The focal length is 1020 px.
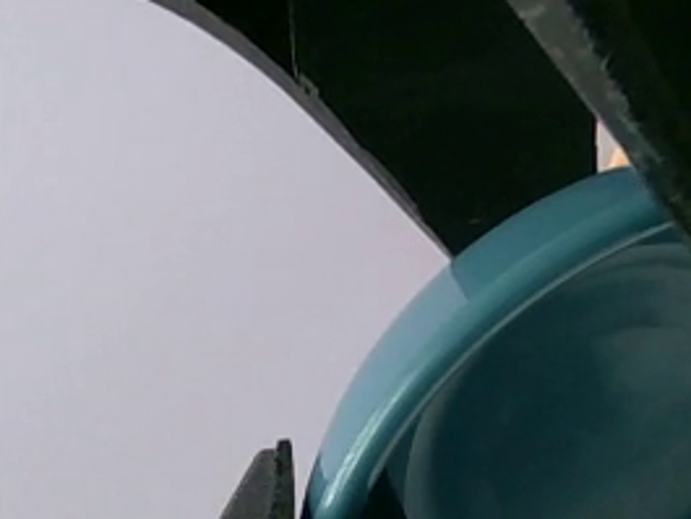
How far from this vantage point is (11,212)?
0.645m

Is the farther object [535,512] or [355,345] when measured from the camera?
[355,345]

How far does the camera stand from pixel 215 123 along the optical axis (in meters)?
0.674

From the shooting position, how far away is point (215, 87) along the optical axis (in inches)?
26.60

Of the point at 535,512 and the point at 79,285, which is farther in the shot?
the point at 79,285

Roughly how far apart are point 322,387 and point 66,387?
0.163 metres

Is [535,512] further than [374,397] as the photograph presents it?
Yes

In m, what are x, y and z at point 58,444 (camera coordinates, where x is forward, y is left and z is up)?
(0.640, 0.181, -0.117)

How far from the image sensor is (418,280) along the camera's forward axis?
69.0 centimetres

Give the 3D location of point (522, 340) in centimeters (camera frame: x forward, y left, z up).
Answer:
(15.4, -2.7, -1.2)

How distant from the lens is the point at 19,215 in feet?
2.120

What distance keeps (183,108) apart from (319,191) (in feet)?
0.334

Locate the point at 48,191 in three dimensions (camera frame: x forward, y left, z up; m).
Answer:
(0.650, 0.186, 0.041)

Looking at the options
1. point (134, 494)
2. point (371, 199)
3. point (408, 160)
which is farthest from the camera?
point (371, 199)

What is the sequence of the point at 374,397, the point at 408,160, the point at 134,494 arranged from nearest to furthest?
1. the point at 374,397
2. the point at 408,160
3. the point at 134,494

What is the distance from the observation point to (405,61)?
16.8 centimetres

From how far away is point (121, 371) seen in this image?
25.69 inches

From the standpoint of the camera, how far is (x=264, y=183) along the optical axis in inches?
26.69

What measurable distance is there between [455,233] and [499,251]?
0.169 ft

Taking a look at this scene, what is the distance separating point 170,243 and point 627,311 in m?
0.530

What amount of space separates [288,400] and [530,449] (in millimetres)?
514

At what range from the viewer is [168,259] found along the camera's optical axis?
2.173ft

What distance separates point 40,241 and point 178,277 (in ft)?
0.289
